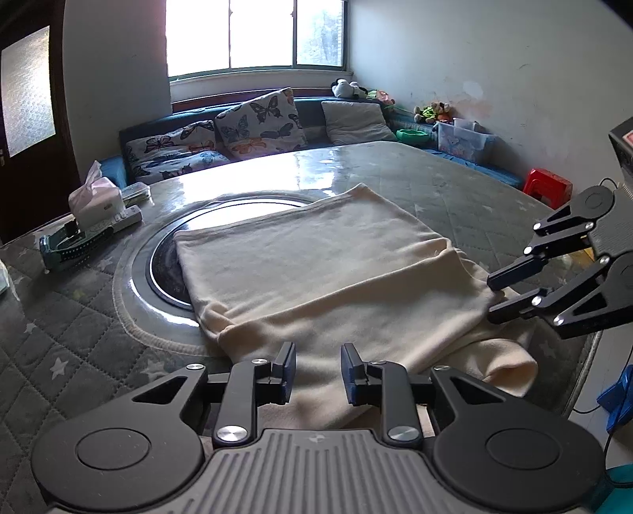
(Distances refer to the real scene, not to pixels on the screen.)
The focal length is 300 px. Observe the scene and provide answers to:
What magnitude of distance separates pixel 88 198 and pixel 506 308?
0.546 metres

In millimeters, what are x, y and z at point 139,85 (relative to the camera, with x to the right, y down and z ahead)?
(-1233, -1324, 1410)

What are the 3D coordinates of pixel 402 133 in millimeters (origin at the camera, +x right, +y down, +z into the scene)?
(687, -1184, 2116)

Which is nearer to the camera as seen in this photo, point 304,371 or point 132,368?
point 304,371

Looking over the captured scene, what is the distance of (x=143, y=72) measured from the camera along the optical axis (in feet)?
4.514

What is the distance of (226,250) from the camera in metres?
0.319

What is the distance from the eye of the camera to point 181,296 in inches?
10.34

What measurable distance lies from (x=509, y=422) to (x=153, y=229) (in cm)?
43.3

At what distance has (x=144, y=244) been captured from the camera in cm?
33.4

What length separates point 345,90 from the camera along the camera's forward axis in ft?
7.343

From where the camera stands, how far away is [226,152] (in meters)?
1.811

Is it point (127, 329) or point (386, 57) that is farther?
point (386, 57)

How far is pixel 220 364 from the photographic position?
198 mm

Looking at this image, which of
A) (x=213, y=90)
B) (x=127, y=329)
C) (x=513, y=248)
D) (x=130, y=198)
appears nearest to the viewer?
(x=127, y=329)

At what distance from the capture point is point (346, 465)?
0.050 metres

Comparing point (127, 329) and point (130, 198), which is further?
point (130, 198)

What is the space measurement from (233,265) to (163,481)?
26.7 centimetres

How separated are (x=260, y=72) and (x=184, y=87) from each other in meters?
0.753

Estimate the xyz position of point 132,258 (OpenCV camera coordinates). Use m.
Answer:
(-0.228, -0.024, 0.309)

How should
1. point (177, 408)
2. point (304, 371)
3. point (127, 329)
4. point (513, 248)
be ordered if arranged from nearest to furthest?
point (177, 408), point (304, 371), point (127, 329), point (513, 248)

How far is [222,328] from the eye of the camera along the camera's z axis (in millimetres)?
210

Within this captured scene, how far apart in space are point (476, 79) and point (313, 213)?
7.891 feet

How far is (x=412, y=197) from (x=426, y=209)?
44 mm
